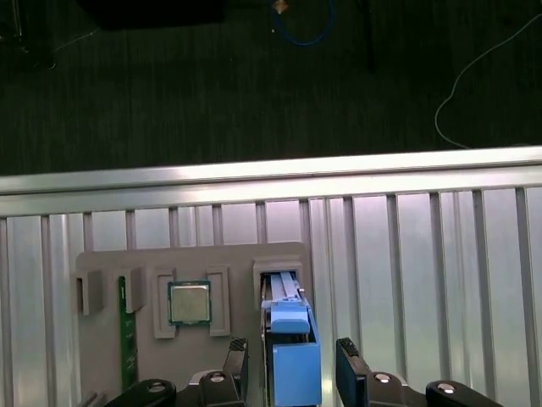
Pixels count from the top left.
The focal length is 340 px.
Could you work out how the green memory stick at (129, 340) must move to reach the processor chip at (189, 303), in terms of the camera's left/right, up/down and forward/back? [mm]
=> right by 50 millimeters, then up by 31 millimeters, then forward by 3 millimeters
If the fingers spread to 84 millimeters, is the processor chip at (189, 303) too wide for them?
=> no
